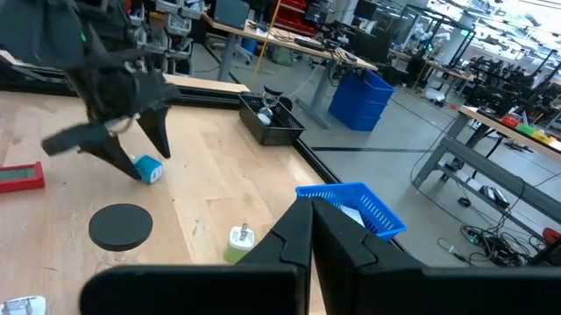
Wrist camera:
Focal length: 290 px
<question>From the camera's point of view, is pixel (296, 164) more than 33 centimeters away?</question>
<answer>yes</answer>
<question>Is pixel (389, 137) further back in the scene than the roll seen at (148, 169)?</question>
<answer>yes</answer>
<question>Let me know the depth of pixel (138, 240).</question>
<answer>approx. 22 centimeters</answer>
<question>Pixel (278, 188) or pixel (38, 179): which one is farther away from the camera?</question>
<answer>pixel (278, 188)</answer>
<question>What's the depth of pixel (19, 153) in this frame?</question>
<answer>approx. 38 centimeters</answer>
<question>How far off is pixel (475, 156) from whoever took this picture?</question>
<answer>approx. 245 centimeters</answer>
